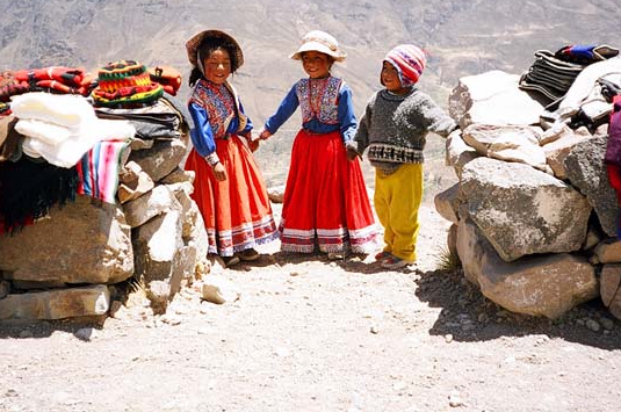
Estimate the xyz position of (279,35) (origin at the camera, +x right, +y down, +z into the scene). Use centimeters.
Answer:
(-377, -2046, 6873)

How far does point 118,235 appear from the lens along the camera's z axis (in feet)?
10.8

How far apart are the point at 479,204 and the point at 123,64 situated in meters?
2.36

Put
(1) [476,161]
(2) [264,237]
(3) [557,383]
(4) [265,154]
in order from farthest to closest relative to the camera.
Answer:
(4) [265,154]
(2) [264,237]
(1) [476,161]
(3) [557,383]

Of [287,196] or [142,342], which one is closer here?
[142,342]

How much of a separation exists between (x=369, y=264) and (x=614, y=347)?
184 cm

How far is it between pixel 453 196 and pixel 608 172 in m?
1.13

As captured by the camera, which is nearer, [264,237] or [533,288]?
[533,288]

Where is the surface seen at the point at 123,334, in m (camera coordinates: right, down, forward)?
(-1.05, 0.72, 3.25)

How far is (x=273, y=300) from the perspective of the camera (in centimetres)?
387

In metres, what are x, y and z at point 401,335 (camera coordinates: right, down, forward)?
(0.51, 0.73, 3.35)

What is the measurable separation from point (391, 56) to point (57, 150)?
224 centimetres

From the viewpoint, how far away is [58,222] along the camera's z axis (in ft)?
10.4

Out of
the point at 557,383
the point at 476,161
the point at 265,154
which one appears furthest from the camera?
the point at 265,154

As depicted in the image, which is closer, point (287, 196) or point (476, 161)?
point (476, 161)

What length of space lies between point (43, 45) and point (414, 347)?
283ft

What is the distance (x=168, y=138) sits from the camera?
3620 millimetres

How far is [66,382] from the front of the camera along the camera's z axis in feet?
9.05

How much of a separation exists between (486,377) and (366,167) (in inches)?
1029

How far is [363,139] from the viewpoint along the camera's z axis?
4.36 metres

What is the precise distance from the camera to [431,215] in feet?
21.3

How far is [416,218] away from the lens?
14.3ft

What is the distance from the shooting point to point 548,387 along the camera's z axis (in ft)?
9.04
